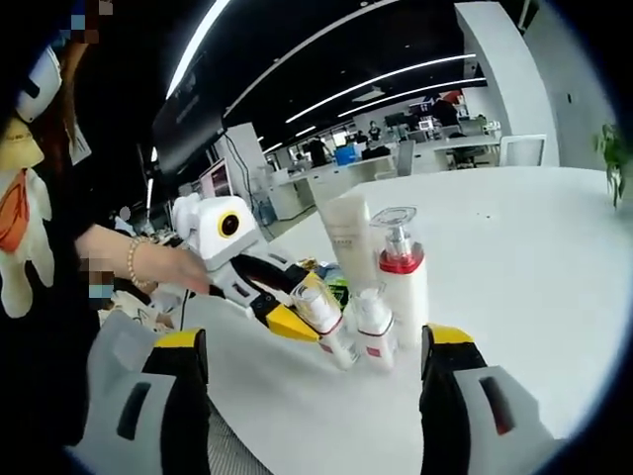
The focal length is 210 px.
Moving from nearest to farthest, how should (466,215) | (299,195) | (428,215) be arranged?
(466,215), (428,215), (299,195)

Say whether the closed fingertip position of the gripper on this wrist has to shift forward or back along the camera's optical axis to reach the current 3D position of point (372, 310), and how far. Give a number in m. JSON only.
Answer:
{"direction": "forward", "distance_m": 0.032}

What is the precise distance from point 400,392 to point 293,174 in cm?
419.4

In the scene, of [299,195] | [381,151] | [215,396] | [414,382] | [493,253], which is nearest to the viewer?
[414,382]

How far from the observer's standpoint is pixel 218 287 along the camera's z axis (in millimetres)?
201

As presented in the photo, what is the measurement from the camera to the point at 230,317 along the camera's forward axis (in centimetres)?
41.1

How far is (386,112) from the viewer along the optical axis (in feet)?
15.270

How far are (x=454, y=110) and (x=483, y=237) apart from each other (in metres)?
4.348

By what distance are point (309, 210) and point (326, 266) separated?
370.7 cm

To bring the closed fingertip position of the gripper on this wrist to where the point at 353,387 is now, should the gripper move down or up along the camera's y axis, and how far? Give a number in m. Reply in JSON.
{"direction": "down", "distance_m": 0.115}

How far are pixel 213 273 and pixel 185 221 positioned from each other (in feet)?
0.207

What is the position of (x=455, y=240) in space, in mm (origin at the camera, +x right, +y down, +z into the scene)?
(296, 6, 365)

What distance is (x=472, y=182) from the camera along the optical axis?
612 mm

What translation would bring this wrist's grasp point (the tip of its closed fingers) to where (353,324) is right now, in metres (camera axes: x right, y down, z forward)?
(0.048, 0.072, 0.160)

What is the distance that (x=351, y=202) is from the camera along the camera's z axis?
0.189 metres

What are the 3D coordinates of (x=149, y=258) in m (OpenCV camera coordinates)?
(-0.244, 0.031, 0.241)

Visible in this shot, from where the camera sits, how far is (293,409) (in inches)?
7.25

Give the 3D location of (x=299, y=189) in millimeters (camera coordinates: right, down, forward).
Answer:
(-286, -955, 4027)

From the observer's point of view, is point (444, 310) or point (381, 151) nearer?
point (444, 310)

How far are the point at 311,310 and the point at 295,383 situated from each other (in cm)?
14.1

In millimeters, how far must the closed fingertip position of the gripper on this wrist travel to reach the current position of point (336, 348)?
71

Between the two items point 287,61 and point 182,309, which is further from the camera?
point 287,61

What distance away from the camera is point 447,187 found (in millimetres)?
662

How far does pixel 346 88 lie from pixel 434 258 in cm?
522.6

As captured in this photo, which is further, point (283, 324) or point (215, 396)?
point (215, 396)

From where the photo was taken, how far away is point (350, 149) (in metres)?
2.807

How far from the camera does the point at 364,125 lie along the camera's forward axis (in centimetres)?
504.5
